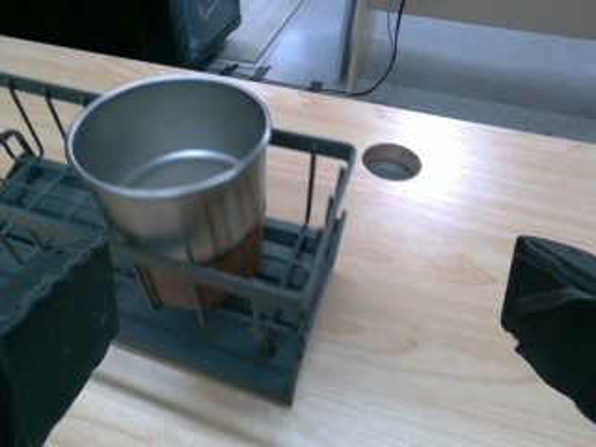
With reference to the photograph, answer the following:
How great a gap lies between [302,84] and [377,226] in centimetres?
158.4

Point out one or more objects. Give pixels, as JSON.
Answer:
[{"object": "metal cup", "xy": [174, 183]}]

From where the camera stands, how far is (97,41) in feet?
4.253

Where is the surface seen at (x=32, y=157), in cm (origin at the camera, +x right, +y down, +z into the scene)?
(-18.8, -4.7, 27.4)

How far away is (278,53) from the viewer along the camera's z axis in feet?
6.410

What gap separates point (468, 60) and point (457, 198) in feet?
6.488

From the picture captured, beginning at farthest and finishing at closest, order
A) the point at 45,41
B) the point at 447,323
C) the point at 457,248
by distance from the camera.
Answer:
the point at 45,41
the point at 457,248
the point at 447,323

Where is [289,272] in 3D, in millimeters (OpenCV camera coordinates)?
(-5, 26, 215)

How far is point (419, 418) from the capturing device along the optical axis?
0.697ft

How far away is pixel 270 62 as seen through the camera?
6.189 ft

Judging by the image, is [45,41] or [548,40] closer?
[45,41]

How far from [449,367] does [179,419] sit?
0.150 meters

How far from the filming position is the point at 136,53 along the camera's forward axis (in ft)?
4.375

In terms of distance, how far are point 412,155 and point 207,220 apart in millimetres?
259

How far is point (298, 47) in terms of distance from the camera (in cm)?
200.0

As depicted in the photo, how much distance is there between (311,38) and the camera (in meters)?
2.067

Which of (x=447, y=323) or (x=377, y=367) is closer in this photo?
(x=377, y=367)

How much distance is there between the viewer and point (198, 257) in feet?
0.537
